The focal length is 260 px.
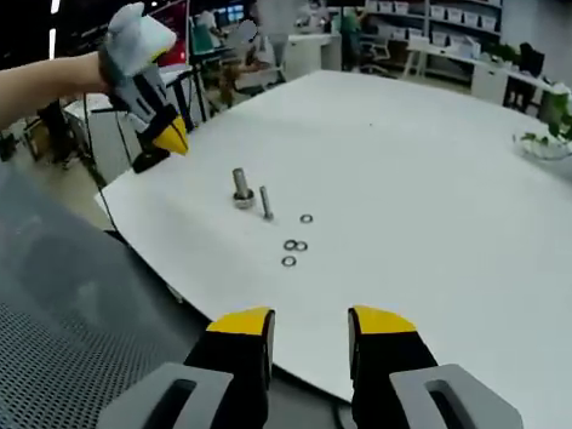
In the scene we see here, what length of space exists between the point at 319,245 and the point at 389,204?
14.5cm

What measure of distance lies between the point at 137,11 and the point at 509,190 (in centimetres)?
67.9

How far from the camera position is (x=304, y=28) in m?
4.118

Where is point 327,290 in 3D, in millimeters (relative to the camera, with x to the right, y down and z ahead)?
(50, 94, 303)

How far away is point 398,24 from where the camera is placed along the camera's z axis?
3768 millimetres

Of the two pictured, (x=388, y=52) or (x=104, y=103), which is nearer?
(x=104, y=103)

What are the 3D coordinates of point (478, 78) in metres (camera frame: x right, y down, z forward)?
(2.077, -1.449, 1.897)

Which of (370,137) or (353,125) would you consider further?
(353,125)

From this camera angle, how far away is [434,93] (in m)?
0.848

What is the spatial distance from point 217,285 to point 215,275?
17 millimetres

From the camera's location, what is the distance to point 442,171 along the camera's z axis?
1.480ft

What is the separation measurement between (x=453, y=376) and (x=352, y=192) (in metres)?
0.401

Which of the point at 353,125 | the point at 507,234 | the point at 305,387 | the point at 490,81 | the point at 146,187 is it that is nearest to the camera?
the point at 305,387

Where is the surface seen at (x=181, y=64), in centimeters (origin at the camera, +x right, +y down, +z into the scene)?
(-34.6, -47.0, 67.0)

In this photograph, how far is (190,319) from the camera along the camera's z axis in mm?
297

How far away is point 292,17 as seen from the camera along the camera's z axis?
454.1cm

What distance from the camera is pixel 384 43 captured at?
384.8cm

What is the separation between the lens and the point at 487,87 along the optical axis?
187.0 centimetres

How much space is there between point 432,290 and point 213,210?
365 millimetres

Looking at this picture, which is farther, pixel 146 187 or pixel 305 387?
pixel 146 187

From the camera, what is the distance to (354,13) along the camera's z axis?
3132mm

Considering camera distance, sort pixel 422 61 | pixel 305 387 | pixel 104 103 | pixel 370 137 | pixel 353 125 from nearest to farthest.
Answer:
1. pixel 305 387
2. pixel 370 137
3. pixel 353 125
4. pixel 104 103
5. pixel 422 61

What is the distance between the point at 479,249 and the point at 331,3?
4.346 meters
